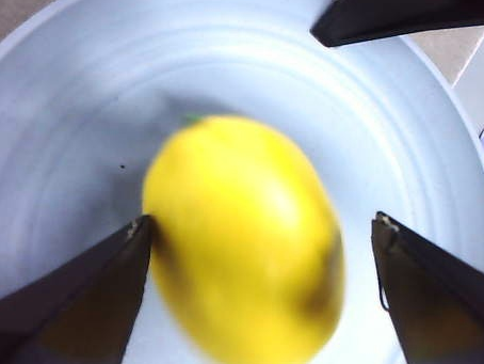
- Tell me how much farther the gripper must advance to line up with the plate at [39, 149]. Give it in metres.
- Ignoring sideways offset, the plate at [39, 149] is ahead of the fingertips along the approach axis by 0.040m.
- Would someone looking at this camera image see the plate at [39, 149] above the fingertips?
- Yes.
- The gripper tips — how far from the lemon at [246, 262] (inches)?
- Right now, the lemon at [246, 262] is 0.5in from the gripper tips.
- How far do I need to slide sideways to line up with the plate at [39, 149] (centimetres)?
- Taken left-right from the claw, the plate at [39, 149] is located 7.7cm to the left.
